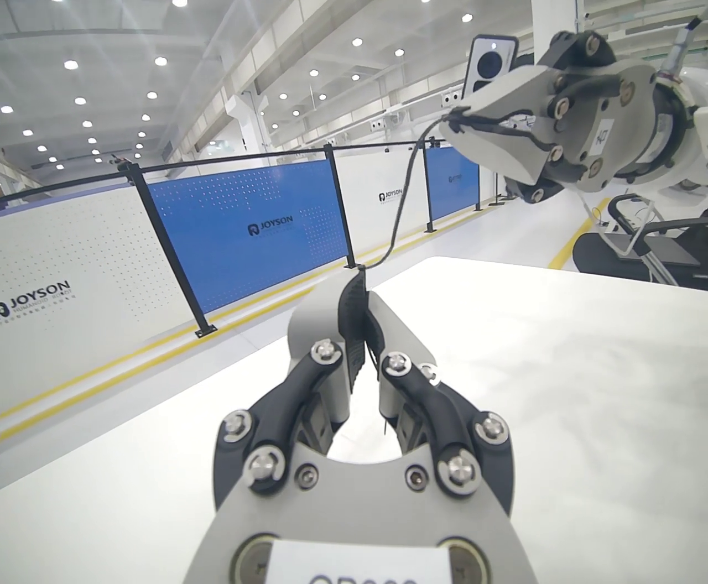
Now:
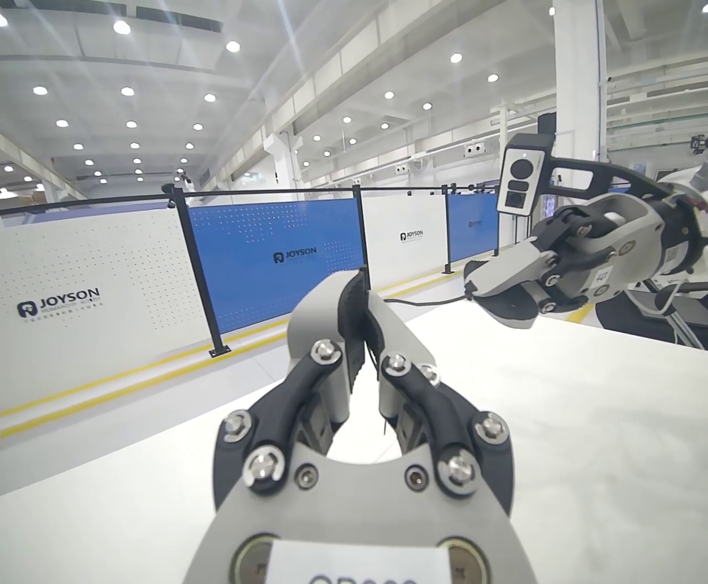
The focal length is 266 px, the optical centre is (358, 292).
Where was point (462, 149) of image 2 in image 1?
[439, 99]
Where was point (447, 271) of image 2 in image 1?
[429, 229]
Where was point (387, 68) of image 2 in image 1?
[352, 12]
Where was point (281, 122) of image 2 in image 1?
[242, 81]
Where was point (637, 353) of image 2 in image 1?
[610, 293]
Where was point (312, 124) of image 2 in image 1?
[276, 81]
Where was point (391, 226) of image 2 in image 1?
[369, 187]
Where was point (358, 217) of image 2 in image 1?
[333, 179]
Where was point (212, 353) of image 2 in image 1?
[198, 333]
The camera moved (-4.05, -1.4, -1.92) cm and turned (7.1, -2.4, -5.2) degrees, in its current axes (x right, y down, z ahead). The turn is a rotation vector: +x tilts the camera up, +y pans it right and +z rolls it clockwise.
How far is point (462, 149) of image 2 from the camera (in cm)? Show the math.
Same point in image 1: (439, 99)
Lens distortion: too large to triangulate
Depth by eye ≈ 511.0 cm
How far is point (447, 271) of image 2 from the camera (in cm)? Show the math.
Same point in image 1: (429, 229)
Lens distortion: small
Corrected for the turn = (429, 229) rotated by (-7.1, 2.4, 5.2) degrees = (443, 269)
Disparity in x = 443 - 447 = -4 px, too small to triangulate
Depth by eye ≈ 354.4 cm
